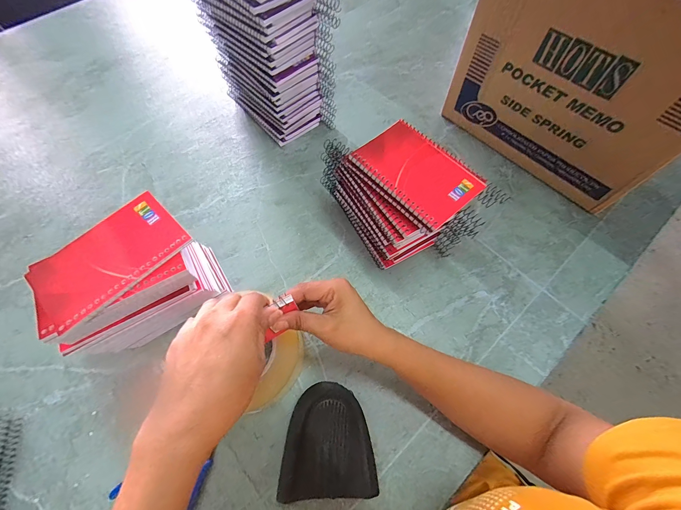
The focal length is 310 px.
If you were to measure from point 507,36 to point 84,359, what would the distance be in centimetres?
67.7

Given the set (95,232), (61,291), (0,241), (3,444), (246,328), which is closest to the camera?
(246,328)

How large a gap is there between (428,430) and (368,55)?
690mm

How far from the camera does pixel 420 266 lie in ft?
1.411

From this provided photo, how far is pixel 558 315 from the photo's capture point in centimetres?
40.1

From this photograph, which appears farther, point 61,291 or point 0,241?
point 0,241

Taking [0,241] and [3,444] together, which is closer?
[3,444]

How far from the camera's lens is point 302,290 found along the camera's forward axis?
297 millimetres

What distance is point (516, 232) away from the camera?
0.447m

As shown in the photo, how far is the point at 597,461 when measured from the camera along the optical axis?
0.777ft

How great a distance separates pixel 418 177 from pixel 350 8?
69.3 cm

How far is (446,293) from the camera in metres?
0.411

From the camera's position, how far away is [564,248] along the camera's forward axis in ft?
1.439

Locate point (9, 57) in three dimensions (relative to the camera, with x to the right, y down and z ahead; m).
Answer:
(-0.765, -0.458, 0.710)

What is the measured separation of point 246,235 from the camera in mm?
459

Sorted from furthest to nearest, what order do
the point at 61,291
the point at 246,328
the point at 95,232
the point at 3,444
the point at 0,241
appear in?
the point at 0,241 → the point at 3,444 → the point at 95,232 → the point at 61,291 → the point at 246,328

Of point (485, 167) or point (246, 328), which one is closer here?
point (246, 328)

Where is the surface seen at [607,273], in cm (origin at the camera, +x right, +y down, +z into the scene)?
(36.7, 2.6, 42.1)

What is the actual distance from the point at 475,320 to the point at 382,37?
627mm

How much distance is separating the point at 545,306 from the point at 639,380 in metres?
1.243

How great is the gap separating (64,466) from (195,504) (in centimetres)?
15.7

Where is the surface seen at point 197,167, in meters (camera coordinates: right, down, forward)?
(-0.244, -0.150, 0.522)

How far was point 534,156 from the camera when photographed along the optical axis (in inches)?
18.22
